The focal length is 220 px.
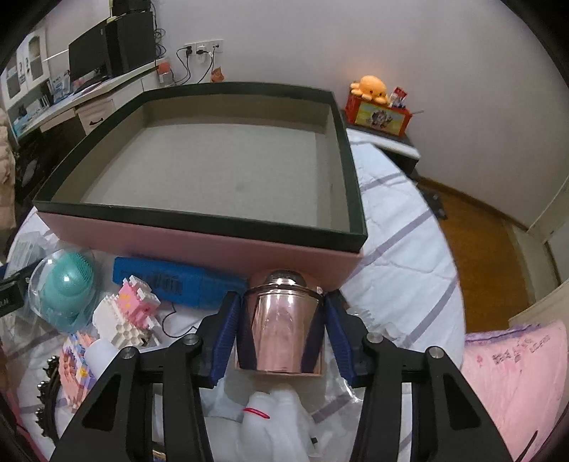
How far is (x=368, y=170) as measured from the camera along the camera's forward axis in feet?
0.71

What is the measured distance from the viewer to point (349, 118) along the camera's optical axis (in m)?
0.96

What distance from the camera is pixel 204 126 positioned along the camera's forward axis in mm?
248

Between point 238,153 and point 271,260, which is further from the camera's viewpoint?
point 238,153

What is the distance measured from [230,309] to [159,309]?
6.2 centimetres

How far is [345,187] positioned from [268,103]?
0.20 metres

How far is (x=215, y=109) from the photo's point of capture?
0.832 ft

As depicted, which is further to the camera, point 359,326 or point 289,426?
point 359,326

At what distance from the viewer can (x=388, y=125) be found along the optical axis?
0.92 m

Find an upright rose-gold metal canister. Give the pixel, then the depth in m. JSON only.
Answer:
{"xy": [281, 331], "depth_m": 0.091}

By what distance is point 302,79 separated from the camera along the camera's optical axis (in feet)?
3.16

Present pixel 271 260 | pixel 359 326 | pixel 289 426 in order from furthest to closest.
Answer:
pixel 271 260 > pixel 359 326 > pixel 289 426

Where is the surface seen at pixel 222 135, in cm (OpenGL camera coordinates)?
(-6.9, 12.9, -23.5)

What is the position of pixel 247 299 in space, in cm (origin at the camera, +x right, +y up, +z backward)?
(-1.6, -2.8, -10.4)

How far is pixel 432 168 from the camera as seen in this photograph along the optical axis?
4.112 feet

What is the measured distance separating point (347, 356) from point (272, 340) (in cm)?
3.3

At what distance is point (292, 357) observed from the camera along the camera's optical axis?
0.09m

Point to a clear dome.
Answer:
(66, 288)

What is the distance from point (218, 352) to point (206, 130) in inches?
10.17
